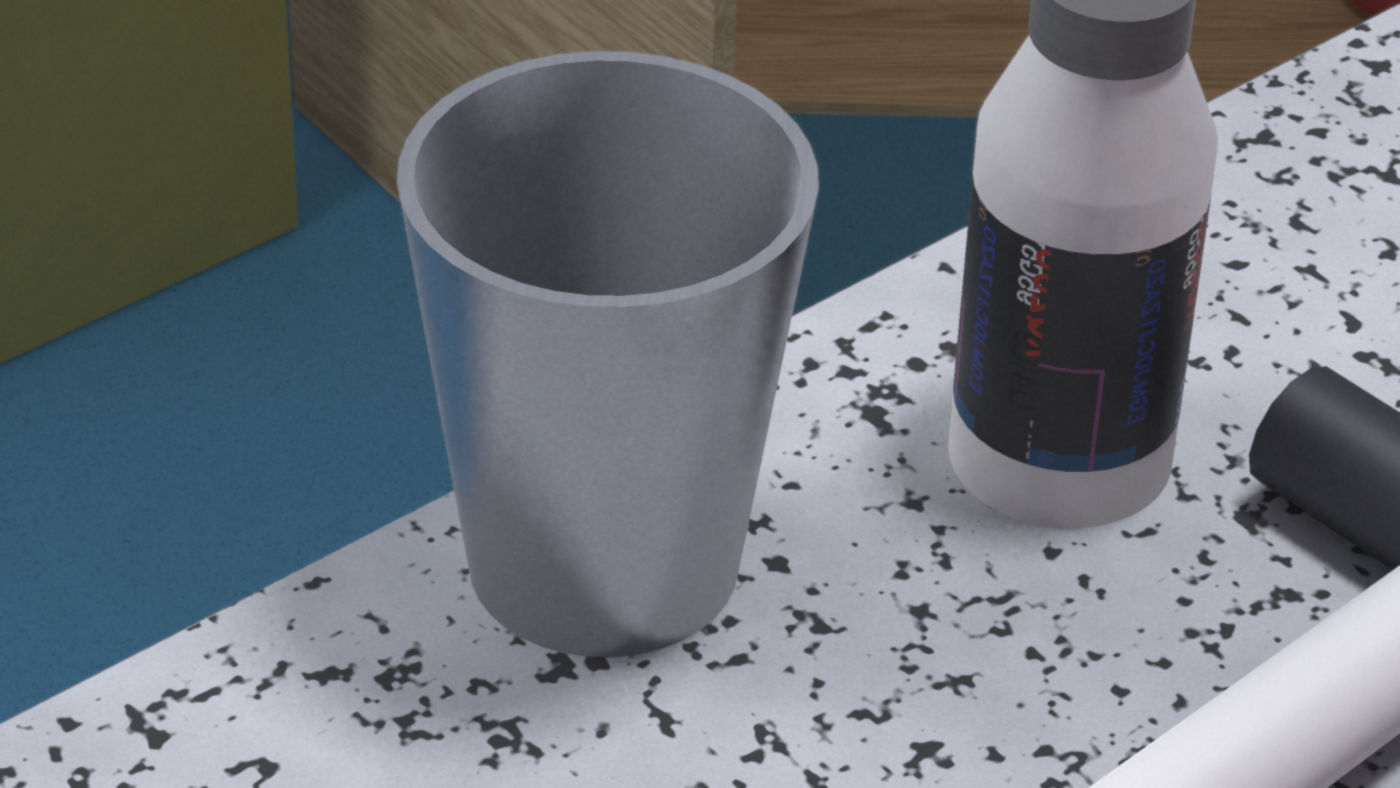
what's the gap in depth from the cup seen at 598,390 to point 353,331
[m] No need to be exact. Just the number.
Answer:
1.52
Along the viewing direction, how far away is the bottle seen at 1082,264? [m] No need to be exact. Just the number.
Answer:
0.70
how far away is the bottle seen at 1082,264 from the cup seen at 598,390
[m] No need to be exact. Just the number.
Answer:
0.10
Depth to point 1200,750, please. [m] No need to be exact. Just the number.
Answer:
0.66
how far is point 1200,750 from point 1360,421 in real life
[m] No need to be exact. Just the number.
Answer:
0.10
So which is further, point 449,489 or point 1360,421?
Answer:
point 449,489
Tell me the distance from the viewpoint to point 613,353. [m] No need to be exact. Just the number.
Answer:
0.65
